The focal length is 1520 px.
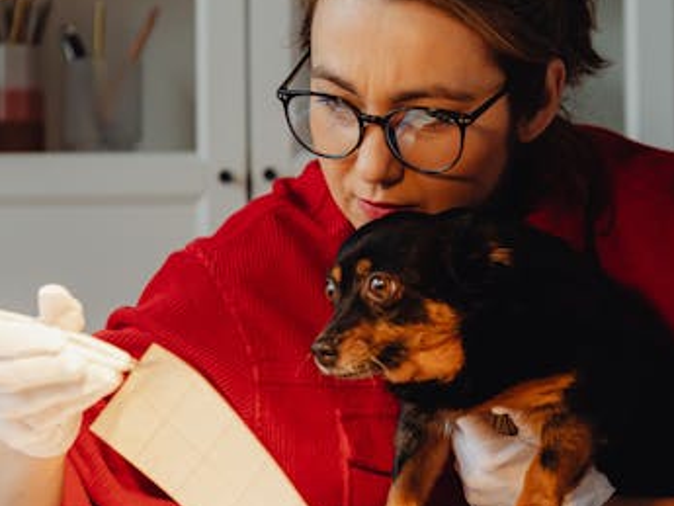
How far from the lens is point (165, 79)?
2.25m

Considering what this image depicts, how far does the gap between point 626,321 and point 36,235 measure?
1.17 meters

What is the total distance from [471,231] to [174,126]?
1.13m

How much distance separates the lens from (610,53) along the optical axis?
7.07ft

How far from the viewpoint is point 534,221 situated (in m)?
1.41

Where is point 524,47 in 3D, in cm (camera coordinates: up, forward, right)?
(18, 131, 16)

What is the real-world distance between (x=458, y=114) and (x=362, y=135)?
0.27 feet

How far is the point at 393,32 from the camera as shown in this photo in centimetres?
125

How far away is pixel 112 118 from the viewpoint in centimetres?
228

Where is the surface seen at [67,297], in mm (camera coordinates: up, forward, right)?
(-29, 981, -170)

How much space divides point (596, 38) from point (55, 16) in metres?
0.83

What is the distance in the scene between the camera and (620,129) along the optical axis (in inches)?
85.0

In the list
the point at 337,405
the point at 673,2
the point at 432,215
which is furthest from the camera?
the point at 673,2

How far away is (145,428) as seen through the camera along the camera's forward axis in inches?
33.9

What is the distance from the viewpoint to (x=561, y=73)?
1.39m

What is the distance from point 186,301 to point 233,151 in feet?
2.60

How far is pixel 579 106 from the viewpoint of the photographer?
2.09 meters

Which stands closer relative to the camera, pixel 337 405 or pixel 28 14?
pixel 337 405

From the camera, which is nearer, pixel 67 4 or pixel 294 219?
pixel 294 219

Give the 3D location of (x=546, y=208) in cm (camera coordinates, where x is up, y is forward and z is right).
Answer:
(4, 143, 20)

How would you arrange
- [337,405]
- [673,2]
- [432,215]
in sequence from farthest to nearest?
[673,2], [337,405], [432,215]

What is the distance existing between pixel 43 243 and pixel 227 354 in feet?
2.87

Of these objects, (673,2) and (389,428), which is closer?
(389,428)
